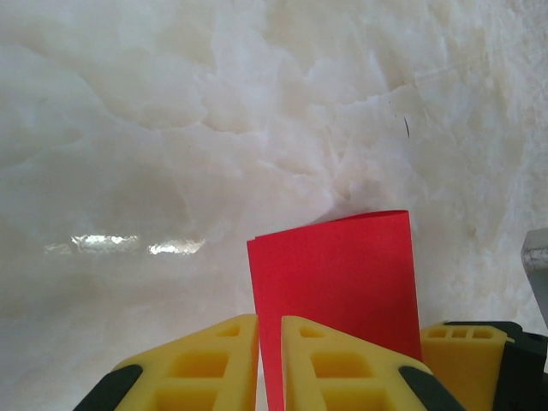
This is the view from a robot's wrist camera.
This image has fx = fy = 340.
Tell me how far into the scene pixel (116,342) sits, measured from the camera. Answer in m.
0.108 m
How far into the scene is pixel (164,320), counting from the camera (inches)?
4.6 in
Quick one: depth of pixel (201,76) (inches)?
4.9 in
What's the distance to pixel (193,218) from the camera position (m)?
0.123 m
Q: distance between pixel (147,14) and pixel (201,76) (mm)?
26 mm
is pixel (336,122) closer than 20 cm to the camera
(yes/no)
yes
